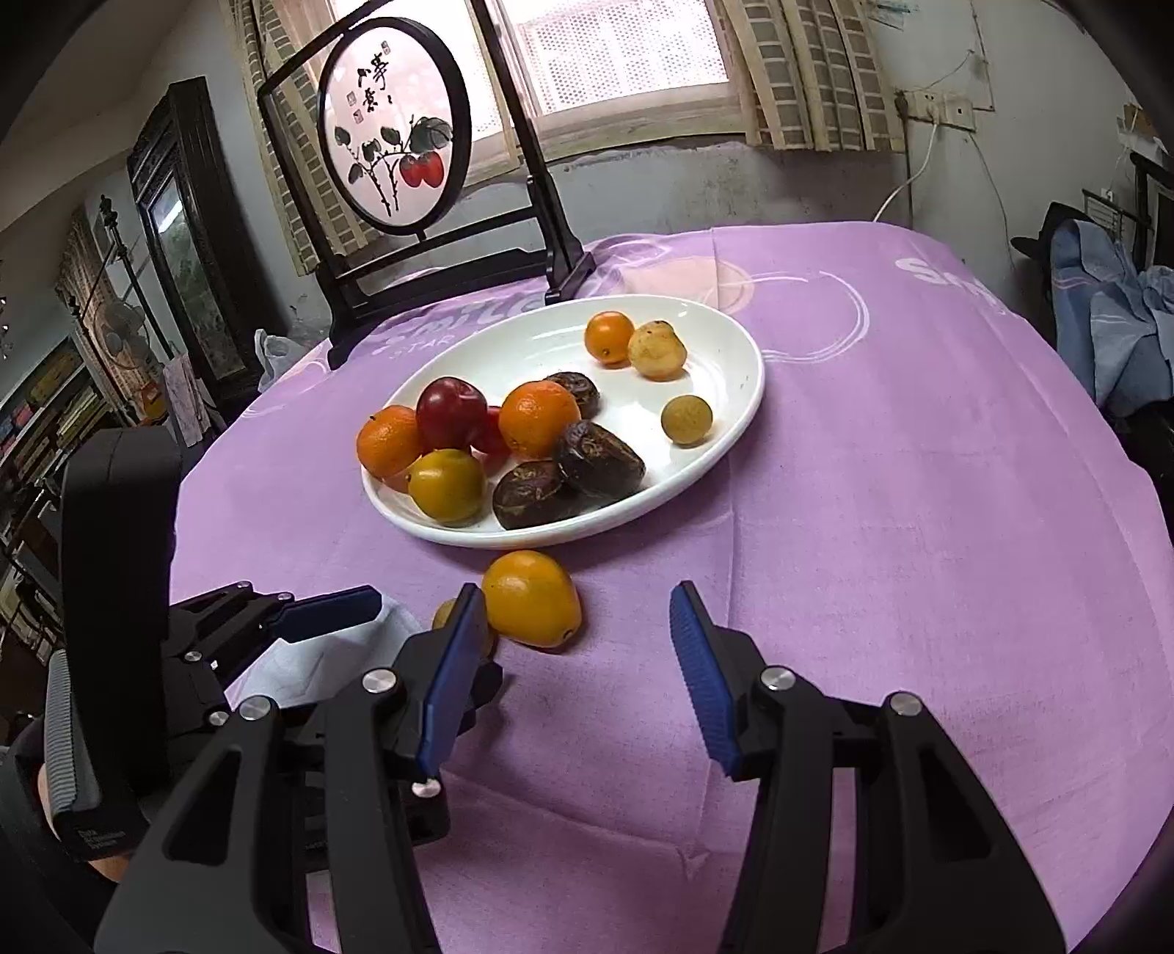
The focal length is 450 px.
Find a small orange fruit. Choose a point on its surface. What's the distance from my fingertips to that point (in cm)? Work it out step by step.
Where the fingertips would meet: at (585, 604), depth ≈ 12.9 cm
Small orange fruit: at (536, 412), depth ≈ 22.9 cm
Forward = object depth − fingertip depth = 22.9 − 12.9 = 10.0 cm
Right of the fingertips ≈ -2.5 cm
Down from the fingertips ≈ -7.1 cm
Straight-line distance = √(forward² + right² + down²) = √(10.0² + (-2.5)² + (-7.1)²) = 12.5 cm
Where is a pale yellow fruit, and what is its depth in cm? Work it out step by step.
Position in the image: (658, 352)
Opposite edges: (639, 327), (673, 377)
Size in the image = √((673 − 639)² + (377 − 327)²) = 60 px
Actual size ≈ 3.9 cm
Depth = focal length × actual size / size in the image = 450 × 3.9 / 60 = 29.2 cm
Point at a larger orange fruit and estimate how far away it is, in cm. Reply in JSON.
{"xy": [389, 439], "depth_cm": 23.5}
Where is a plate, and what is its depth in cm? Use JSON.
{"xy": [532, 346], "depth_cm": 36.0}
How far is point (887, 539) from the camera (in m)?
0.159
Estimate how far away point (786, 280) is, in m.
0.339
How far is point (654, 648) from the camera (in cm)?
16.4
